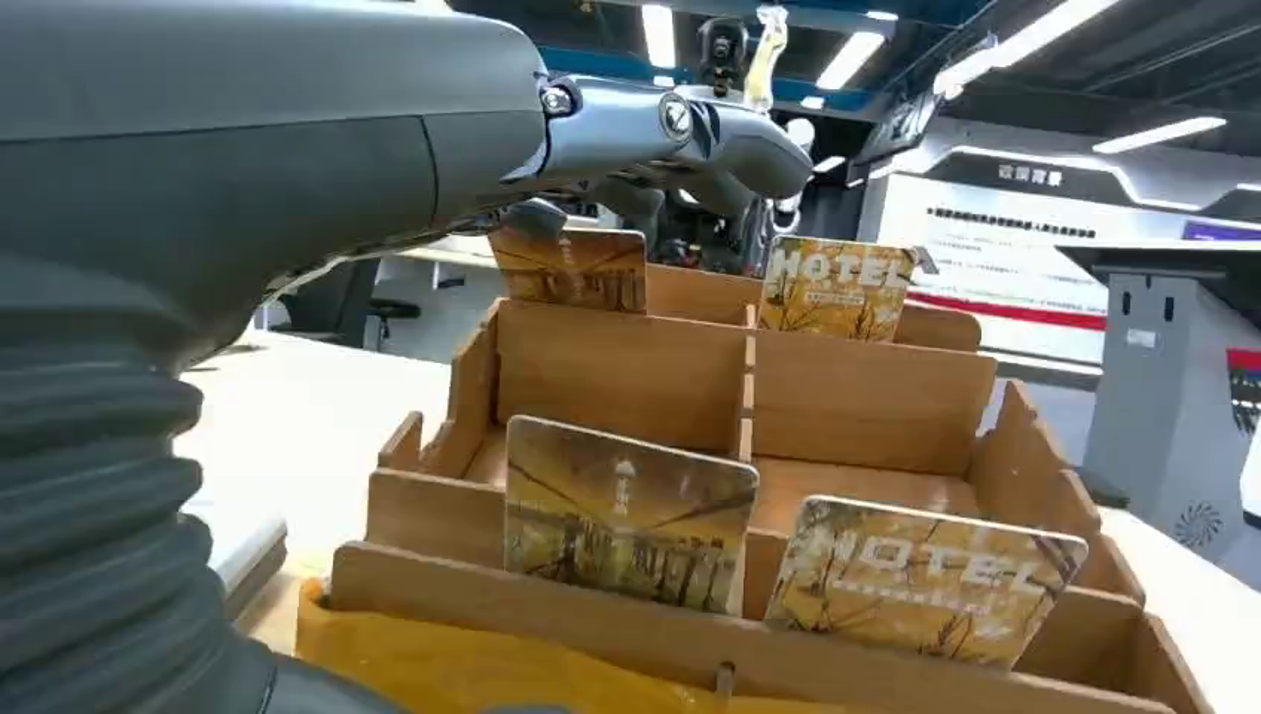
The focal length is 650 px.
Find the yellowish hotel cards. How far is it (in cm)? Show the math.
Location: (631, 513)
Endpoints: (506, 490), (743, 541)
Size in the image = √((743 − 506)² + (541 − 490)²) = 242 px
Actual size ≈ 5.1 cm
Distance = focal length × actual size / size in the image = 650 × 5.1 / 242 = 13.7 cm
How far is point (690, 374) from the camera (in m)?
0.240
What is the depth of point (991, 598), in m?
0.122
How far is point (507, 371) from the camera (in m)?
0.245
